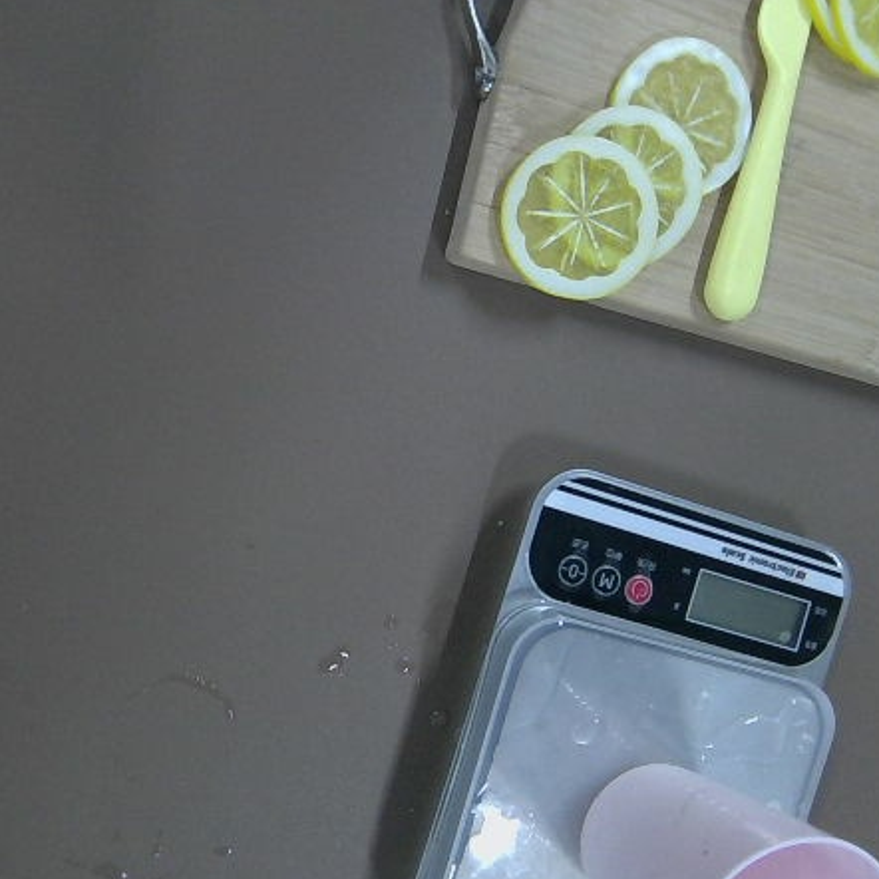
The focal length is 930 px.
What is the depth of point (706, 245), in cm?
35.2
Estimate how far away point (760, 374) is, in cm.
38.3
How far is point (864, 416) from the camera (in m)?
0.396
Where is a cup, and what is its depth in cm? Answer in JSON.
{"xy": [695, 868], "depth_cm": 27.0}
